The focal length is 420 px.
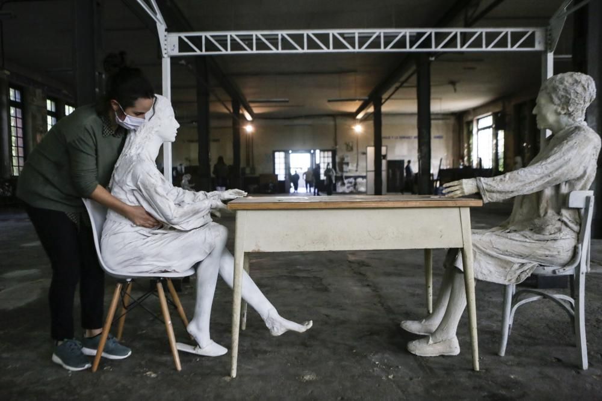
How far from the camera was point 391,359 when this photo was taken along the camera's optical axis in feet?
6.61

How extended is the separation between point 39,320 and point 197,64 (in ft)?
27.0

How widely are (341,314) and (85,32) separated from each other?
10.4 feet

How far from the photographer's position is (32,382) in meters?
1.83

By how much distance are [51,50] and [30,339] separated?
36.8ft

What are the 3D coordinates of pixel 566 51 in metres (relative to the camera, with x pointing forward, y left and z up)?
(10.82, -6.93, 3.89)

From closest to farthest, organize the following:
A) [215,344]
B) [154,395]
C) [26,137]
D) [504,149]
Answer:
[154,395]
[215,344]
[26,137]
[504,149]

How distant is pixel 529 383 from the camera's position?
1.76 m

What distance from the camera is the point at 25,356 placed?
83.3 inches

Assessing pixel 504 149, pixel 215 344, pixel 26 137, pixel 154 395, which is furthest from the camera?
pixel 504 149

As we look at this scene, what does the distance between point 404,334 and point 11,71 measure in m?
14.0

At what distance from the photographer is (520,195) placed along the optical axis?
6.93ft

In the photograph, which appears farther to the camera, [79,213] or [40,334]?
[40,334]

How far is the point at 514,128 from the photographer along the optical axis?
16234 mm

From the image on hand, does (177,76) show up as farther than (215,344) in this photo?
Yes

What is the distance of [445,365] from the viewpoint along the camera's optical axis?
76.9 inches

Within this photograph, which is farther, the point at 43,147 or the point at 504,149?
the point at 504,149

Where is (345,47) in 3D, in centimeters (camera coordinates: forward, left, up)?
(1039, -111, 383)

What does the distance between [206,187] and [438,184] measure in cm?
1028

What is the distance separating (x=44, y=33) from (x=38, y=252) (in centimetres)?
707

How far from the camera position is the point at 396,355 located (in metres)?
2.06

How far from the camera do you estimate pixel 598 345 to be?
84.1 inches

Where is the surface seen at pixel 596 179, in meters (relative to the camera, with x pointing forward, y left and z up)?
(5.51, -3.92, 0.28)
